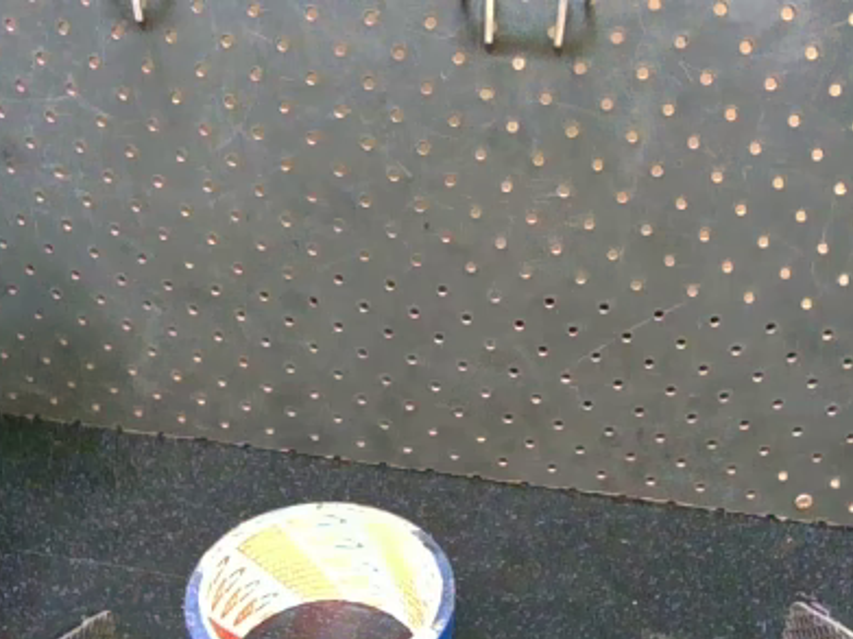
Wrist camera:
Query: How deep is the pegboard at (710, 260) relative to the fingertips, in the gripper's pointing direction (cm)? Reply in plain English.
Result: The fingertips would draw even with the pegboard at (710, 260) after a forward move of 24.3 cm.
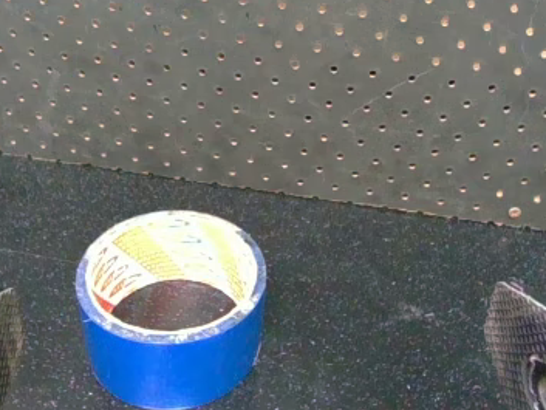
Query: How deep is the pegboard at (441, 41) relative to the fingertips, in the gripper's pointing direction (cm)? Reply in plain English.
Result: The fingertips would draw even with the pegboard at (441, 41) after a forward move of 24.2 cm.
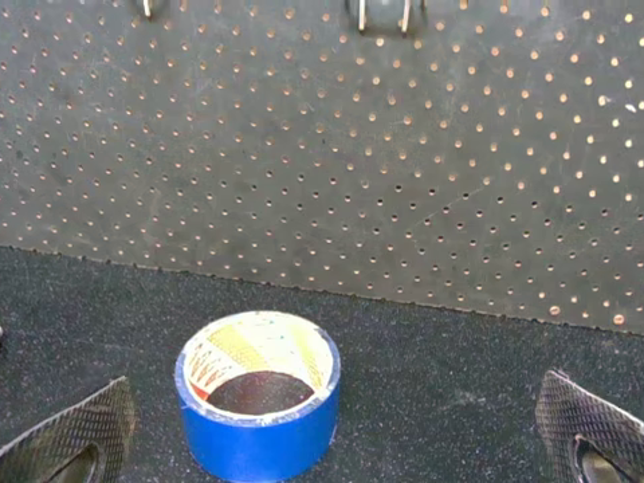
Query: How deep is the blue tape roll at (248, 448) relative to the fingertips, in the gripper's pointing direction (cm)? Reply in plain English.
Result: The fingertips would draw even with the blue tape roll at (248, 448) after a forward move of 6.9 cm.
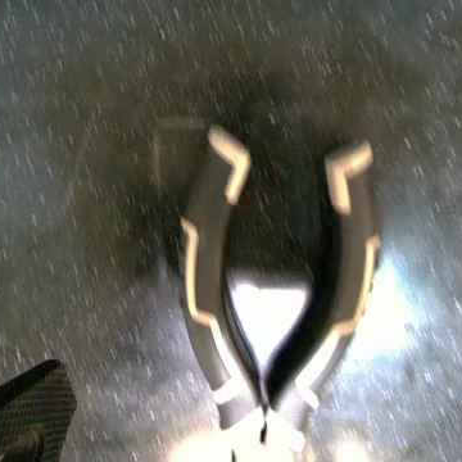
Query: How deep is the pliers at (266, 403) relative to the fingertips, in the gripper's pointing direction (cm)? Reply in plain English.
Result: The fingertips would draw even with the pliers at (266, 403) after a forward move of 3.0 cm.
